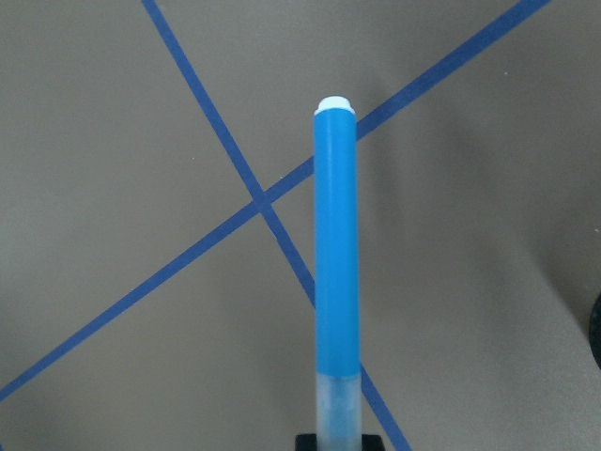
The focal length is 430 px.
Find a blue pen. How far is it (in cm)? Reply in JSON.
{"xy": [335, 264], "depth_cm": 14.6}
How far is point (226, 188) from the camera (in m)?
0.323
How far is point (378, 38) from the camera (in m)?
0.272
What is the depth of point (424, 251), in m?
0.269
